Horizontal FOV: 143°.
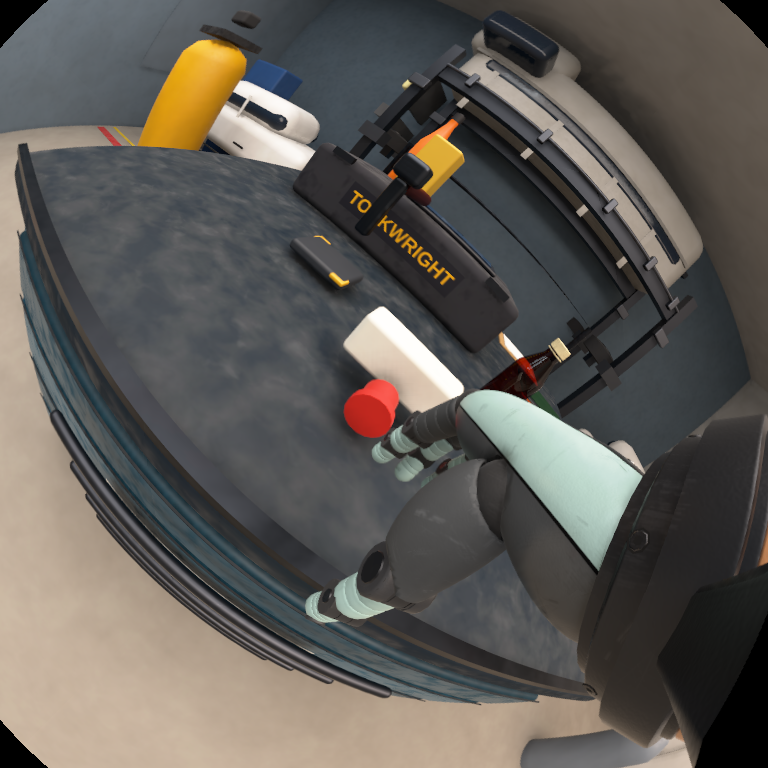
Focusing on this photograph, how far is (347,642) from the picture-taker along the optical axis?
0.891 feet

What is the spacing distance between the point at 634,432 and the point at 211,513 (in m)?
5.089

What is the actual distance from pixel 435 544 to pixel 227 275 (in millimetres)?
405

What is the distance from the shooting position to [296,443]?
0.282m

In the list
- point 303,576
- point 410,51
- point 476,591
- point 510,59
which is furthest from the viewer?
point 410,51

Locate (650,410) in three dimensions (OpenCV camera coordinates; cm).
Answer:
(383.7, 38.2, 324.9)

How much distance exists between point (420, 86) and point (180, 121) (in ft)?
5.809

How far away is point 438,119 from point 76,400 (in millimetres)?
3495

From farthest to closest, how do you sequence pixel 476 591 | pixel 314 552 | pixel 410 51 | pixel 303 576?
pixel 410 51
pixel 476 591
pixel 314 552
pixel 303 576

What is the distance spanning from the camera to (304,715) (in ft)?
1.845

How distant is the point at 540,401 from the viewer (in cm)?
102.5

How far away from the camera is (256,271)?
40.3cm

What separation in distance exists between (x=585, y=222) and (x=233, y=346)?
134.69 inches

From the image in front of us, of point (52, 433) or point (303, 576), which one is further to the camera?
point (52, 433)

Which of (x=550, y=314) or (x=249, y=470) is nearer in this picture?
(x=249, y=470)

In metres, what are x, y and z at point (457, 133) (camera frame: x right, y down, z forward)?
(0.848, -2.889, 2.652)

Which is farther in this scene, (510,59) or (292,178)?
(510,59)

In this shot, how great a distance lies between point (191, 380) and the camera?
24.1 cm

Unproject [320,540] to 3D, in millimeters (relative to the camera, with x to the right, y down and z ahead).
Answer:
(-54, 133, 234)

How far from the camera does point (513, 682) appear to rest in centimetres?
24.1

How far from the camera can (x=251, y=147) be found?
202.2 centimetres

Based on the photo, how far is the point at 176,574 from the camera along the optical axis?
225 millimetres

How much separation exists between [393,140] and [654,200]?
2471mm
